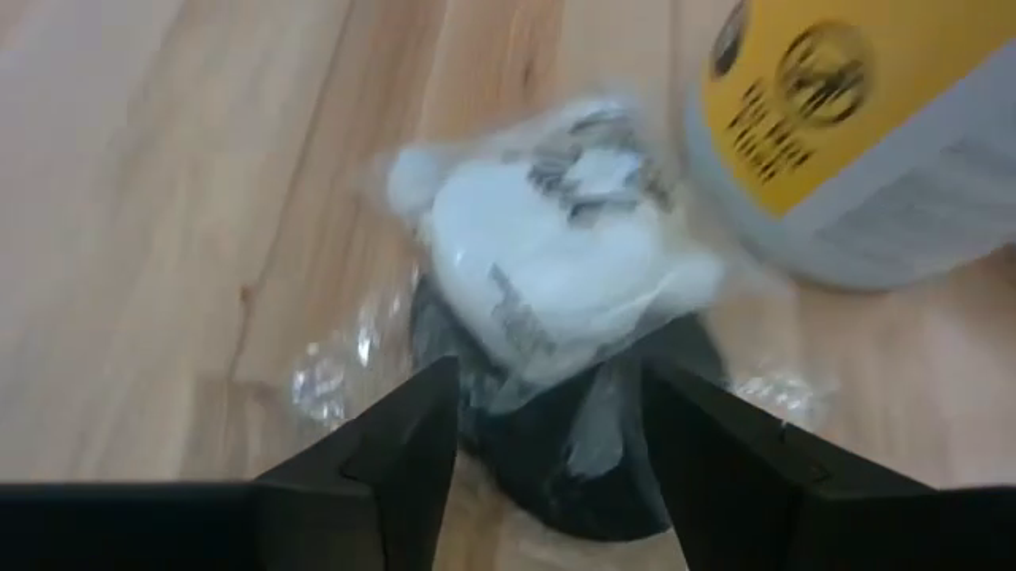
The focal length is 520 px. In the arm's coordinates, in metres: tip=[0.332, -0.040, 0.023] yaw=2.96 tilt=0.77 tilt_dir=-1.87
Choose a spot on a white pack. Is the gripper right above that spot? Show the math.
White pack: at (548, 270)
Going straight down, the gripper lands at: (550, 390)
Error right in the picture ≈ -0.002 m
Error up in the picture ≈ 0.026 m
Picture right, in the arm's axes = (cos(yaw), sin(yaw)) = (cos(2.96), sin(2.96)) = (-0.984, 0.181)
Picture up, in the arm's axes = (-sin(yaw), cos(yaw)) = (-0.181, -0.984)
Move = error right × picture right + error up × picture up = -0.002 × (-0.984, 0.181) + 0.026 × (-0.181, -0.984) = (-0.003, -0.026) m
Target = tip + move = (0.332, -0.040) + (-0.003, -0.026) = (0.329, -0.066) m
Length of the move = √((-0.003)² + (-0.026)²) = 0.026 m
Lined up (within 0.02 m)? 0.026 ≥ 0.02, so no
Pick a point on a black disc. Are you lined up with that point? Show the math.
Black disc: at (572, 452)
Going straight down, the gripper lands at: (550, 390)
Error right in the picture ≈ 0.006 m
Error up in the picture ≈ -0.013 m
Picture right, in the arm's axes = (cos(yaw), sin(yaw)) = (cos(2.96), sin(2.96)) = (-0.984, 0.181)
Picture up, in the arm's axes = (-sin(yaw), cos(yaw)) = (-0.181, -0.984)
Move = error right × picture right + error up × picture up = 0.006 × (-0.984, 0.181) + (-0.013) × (-0.181, -0.984) = (-0.004, 0.014) m
Target = tip + move = (0.332, -0.040) + (-0.004, 0.014) = (0.328, -0.026) m
Length of the move = √((-0.004)² + 0.014²) = 0.015 m
Lined up (within 0.02 m)? 0.015 < 0.02, so yes
